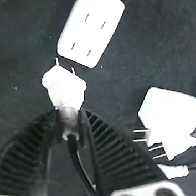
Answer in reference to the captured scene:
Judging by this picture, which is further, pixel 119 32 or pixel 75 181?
pixel 75 181

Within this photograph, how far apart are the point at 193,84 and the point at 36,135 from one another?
16.0 cm

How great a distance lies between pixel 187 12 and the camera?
0.187 meters

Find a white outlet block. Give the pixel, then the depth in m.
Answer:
[90,26], 0.165 m

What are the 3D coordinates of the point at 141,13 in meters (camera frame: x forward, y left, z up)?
(0.183, -0.032, 0.062)

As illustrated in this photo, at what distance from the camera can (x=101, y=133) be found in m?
0.113

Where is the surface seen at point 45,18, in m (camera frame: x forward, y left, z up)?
(0.175, 0.037, 0.057)

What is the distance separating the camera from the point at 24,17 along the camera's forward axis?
172 mm

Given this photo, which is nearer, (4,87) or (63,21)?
(63,21)

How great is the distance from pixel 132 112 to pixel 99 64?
5.8 centimetres

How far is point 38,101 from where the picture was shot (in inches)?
8.29

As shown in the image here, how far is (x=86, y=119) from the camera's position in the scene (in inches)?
4.88

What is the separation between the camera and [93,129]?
0.117m

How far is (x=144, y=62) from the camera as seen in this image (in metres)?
0.204

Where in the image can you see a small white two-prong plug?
[64,87]

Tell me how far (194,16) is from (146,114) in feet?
0.279

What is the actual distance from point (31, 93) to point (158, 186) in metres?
0.147

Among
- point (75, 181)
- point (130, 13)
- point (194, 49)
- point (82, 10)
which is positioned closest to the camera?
point (82, 10)

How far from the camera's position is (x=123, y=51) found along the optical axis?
0.197 metres
